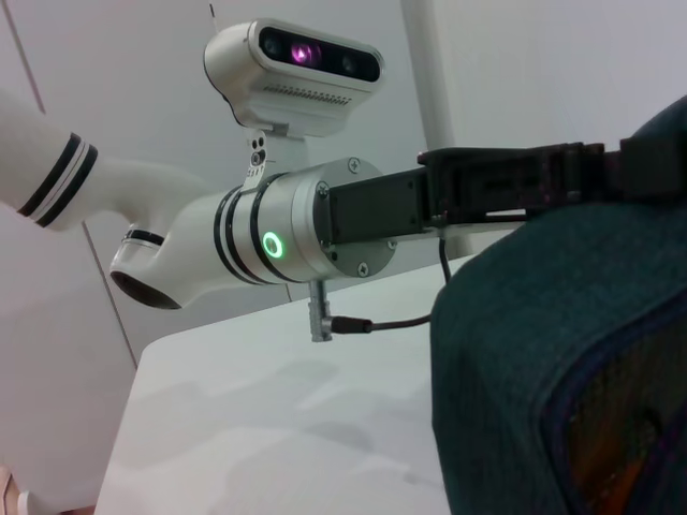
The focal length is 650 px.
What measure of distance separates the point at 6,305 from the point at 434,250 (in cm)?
89.6

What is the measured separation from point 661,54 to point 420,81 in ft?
2.264

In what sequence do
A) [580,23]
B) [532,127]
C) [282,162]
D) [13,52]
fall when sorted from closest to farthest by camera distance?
[282,162], [580,23], [532,127], [13,52]

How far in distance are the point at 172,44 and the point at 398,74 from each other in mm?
434

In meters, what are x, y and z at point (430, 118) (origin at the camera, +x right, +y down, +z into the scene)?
(0.160, -0.282, 1.292)

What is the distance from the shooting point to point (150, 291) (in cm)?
42.1

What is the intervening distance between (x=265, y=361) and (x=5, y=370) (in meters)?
1.043

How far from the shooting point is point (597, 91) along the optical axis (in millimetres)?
744

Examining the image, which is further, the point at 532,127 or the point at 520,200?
the point at 532,127

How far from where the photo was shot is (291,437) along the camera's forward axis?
480mm

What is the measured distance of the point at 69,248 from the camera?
52.67 inches

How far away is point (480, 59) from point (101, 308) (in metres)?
0.909

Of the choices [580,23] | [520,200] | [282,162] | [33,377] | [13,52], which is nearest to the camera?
[520,200]

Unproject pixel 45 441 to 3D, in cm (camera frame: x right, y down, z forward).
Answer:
(-68.2, 40.6, 146.8)

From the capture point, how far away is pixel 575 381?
0.545 ft

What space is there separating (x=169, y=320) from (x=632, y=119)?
100.5 centimetres

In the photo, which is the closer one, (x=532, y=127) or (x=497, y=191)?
(x=497, y=191)

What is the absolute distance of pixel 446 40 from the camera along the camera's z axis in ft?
3.812

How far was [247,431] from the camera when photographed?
49.8cm

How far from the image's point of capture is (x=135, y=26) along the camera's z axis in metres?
1.227

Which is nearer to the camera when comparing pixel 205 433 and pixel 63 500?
pixel 205 433

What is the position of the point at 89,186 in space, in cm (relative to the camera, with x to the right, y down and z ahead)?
(-16.9, -4.8, 42.5)

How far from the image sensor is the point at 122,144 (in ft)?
4.209
